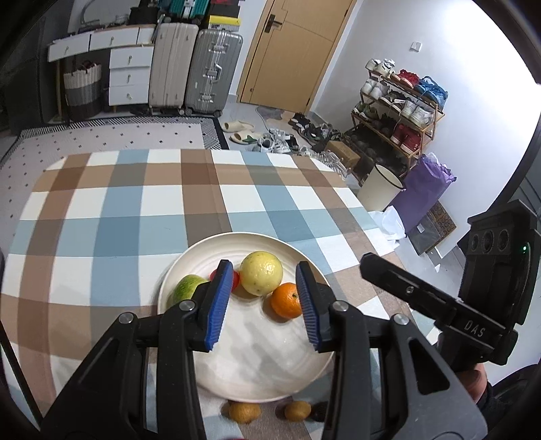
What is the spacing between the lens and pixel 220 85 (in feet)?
4.597

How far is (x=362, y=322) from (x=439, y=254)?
1.672m

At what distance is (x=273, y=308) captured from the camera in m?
0.224

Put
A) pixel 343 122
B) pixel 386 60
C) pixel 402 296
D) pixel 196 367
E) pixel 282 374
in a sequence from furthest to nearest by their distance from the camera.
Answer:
pixel 343 122, pixel 386 60, pixel 282 374, pixel 196 367, pixel 402 296

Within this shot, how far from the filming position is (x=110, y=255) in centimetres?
20.1

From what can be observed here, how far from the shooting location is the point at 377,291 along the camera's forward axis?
0.952 feet

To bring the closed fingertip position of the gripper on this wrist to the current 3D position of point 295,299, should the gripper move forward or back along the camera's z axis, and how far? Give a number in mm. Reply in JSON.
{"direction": "forward", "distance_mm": 75}

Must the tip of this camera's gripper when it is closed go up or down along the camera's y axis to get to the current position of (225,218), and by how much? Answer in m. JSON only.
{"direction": "up", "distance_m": 0.025}

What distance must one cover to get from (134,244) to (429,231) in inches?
63.64

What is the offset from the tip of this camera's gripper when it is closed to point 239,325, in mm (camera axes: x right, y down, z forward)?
(-26, 87, 69)

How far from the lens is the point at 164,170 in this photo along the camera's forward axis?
33.4 cm

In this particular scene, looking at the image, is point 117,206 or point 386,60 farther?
point 386,60

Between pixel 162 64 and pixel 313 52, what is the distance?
1635 mm

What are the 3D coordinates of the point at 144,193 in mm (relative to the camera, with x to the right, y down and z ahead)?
(-186, -29, 285)

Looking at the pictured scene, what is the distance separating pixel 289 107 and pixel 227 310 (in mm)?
2544

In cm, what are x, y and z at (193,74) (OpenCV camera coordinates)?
(-54.2, -104.4, 127.3)

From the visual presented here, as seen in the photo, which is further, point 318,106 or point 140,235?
point 318,106

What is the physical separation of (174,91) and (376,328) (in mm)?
1759

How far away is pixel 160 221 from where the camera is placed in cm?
26.3

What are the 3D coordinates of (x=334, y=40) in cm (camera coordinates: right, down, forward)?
(80.9, -197.2, 168.5)

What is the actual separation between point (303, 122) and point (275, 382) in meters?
2.123

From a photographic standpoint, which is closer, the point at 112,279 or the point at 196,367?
the point at 196,367

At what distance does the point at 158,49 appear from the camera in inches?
39.42

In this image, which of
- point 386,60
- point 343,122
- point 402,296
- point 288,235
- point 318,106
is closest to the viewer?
point 402,296

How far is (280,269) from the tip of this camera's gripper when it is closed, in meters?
0.092

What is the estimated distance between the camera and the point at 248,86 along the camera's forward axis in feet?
6.419

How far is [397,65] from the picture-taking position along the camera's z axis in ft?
4.003
